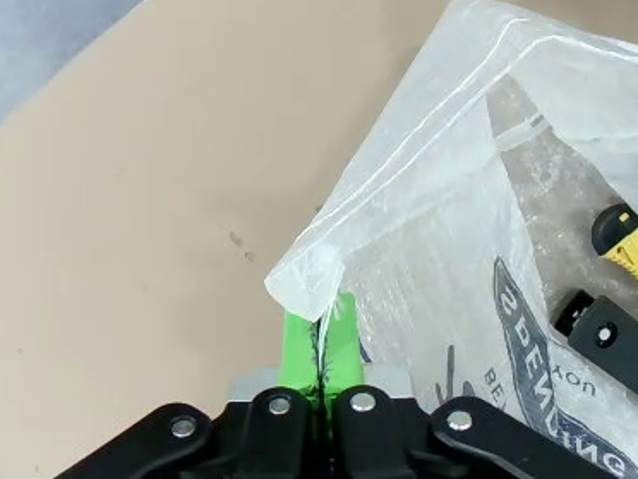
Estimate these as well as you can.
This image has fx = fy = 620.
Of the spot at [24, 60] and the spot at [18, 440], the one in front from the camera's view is the spot at [18, 440].
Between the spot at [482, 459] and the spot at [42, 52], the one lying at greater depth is the spot at [42, 52].
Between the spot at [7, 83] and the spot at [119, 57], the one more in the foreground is the spot at [119, 57].
